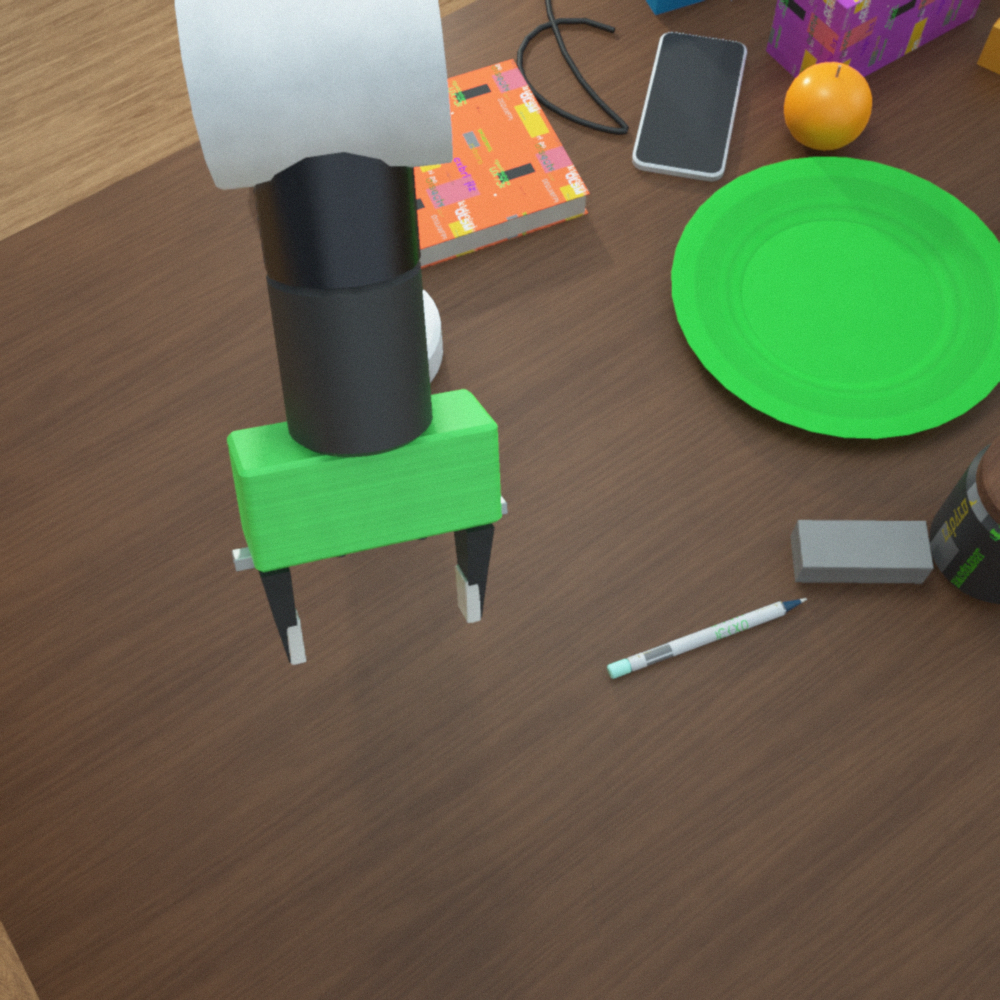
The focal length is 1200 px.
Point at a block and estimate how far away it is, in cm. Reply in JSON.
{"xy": [861, 551], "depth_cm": 75.9}
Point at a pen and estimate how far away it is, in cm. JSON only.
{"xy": [701, 638], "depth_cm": 75.1}
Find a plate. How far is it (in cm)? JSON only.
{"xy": [842, 297], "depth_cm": 87.3}
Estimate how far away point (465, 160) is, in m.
0.914
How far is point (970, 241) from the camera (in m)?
0.884
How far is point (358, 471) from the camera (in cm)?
46.5
